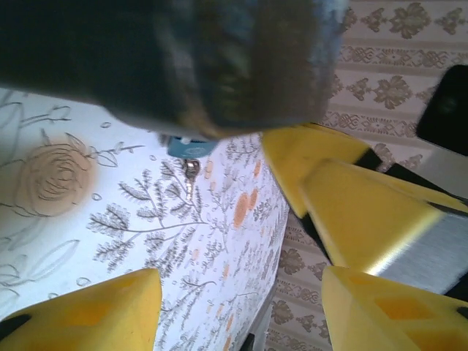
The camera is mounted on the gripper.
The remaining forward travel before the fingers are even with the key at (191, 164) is 10.1 centimetres.
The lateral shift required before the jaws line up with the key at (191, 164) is 3.2 centimetres to the left.
